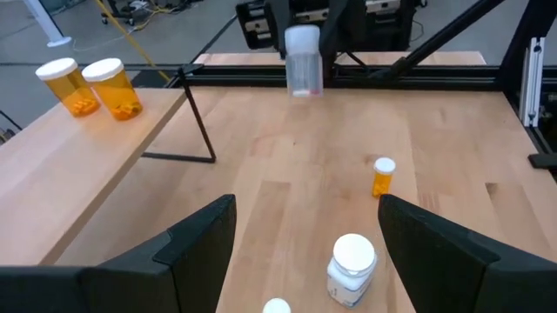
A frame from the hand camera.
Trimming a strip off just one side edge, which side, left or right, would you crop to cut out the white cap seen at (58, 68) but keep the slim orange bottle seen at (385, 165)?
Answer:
left
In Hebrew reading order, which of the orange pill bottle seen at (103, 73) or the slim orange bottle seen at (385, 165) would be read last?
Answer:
the orange pill bottle
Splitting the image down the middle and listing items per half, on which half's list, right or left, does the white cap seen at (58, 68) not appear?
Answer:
right
